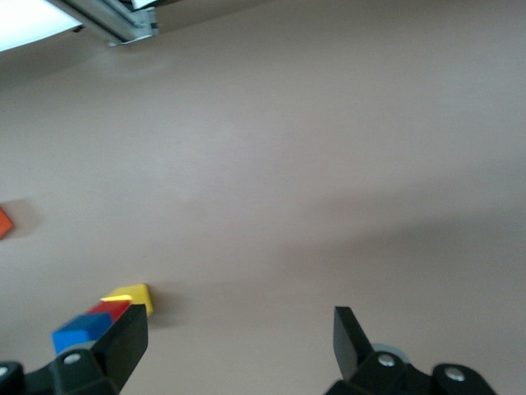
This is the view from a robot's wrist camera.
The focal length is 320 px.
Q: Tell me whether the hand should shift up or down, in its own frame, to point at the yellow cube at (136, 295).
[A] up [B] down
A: B
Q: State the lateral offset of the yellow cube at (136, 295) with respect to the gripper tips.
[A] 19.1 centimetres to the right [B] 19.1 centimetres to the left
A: B
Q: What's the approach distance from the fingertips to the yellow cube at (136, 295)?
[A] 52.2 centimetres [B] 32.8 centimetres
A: B
